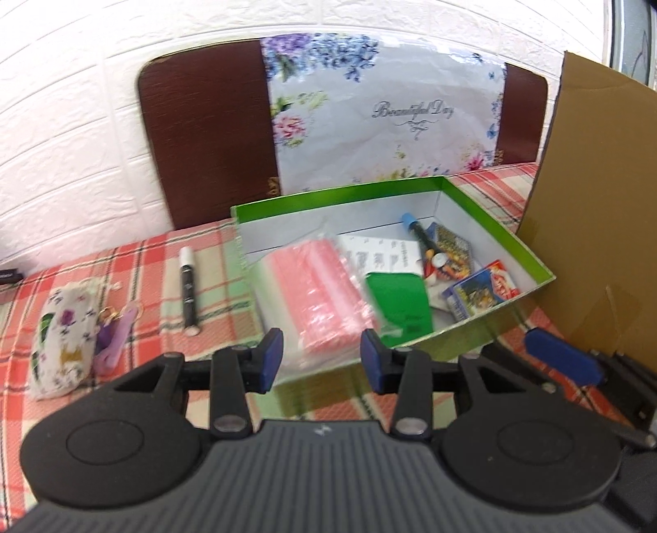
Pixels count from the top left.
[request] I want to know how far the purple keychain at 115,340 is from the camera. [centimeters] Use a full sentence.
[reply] From where the picture was taken, the purple keychain at 115,340 is about 26.3 cm away.
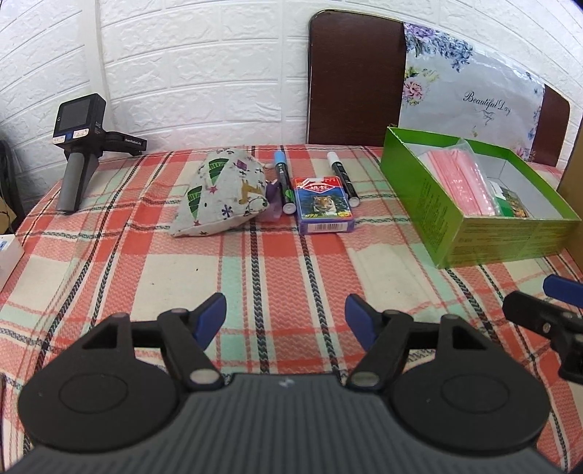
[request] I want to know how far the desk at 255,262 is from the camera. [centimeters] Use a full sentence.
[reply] From where the picture was taken, the desk at 255,262 is about 24.9 cm away.
